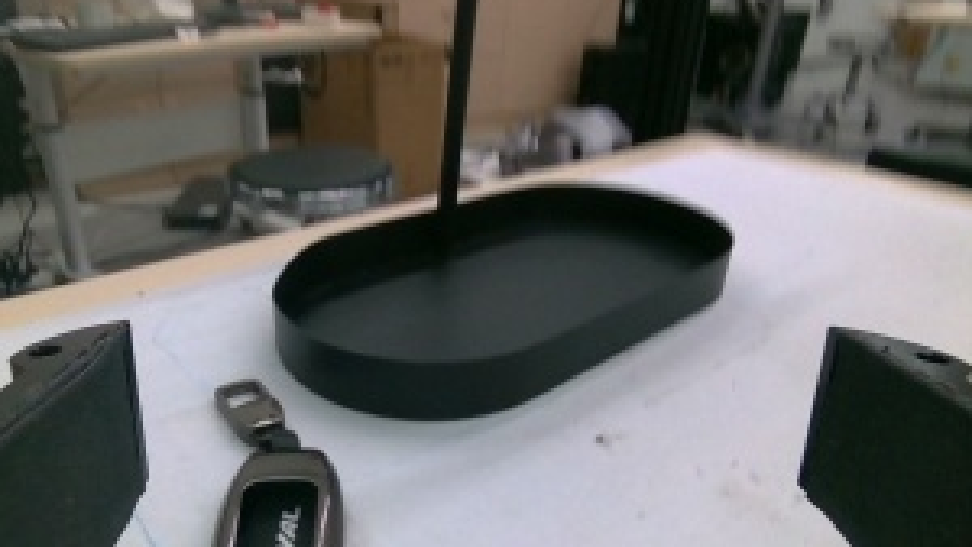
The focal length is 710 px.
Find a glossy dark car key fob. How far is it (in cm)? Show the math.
Position in the image: (280, 529)
Edge pixels: (217, 529), (340, 536)
Size in pixels = √((340 - 217)² + (536 - 529)²) = 123 px
Real size ≈ 3.9 cm
Distance = focal length · real size / size in pixels = 710 · 3.9 / 123 = 22.5 cm
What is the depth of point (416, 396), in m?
0.298
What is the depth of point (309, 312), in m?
0.386
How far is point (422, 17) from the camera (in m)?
2.652
